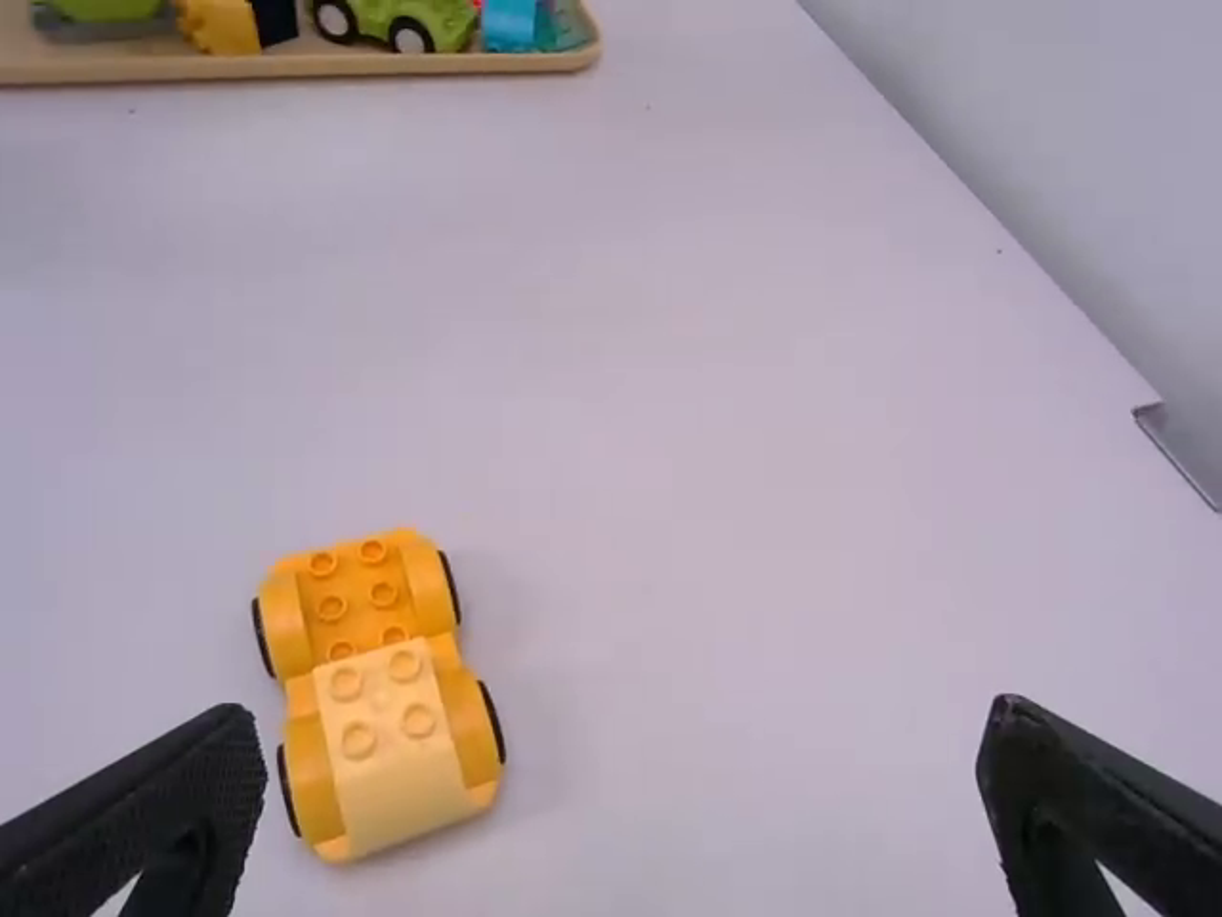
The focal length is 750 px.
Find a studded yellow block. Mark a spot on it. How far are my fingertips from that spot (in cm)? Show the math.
Where the fingertips would meet: at (618, 742), depth: about 9.5 cm
Studded yellow block: at (392, 753), depth: about 20.1 cm
Ahead = object depth - fingertip depth = 20.1 - 9.5 = 10.6 cm
Right of the fingertips: about -6.0 cm
Down from the fingertips: about 4.2 cm
Straight-line distance = sqrt(ahead^2 + right^2 + down^2) = sqrt(10.6^2 + (-6.0)^2 + 4.2^2) = 12.9 cm
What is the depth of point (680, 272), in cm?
38.9
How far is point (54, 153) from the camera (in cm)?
36.2
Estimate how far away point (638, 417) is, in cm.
32.9
